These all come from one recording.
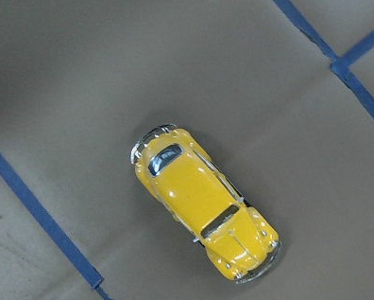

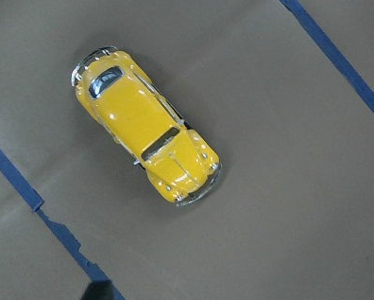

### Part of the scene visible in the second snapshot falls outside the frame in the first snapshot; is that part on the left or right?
right

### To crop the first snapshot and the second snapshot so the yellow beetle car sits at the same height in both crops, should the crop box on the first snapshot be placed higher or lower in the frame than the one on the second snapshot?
lower

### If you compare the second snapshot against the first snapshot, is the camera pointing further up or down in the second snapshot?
down

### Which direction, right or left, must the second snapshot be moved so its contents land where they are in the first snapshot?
right

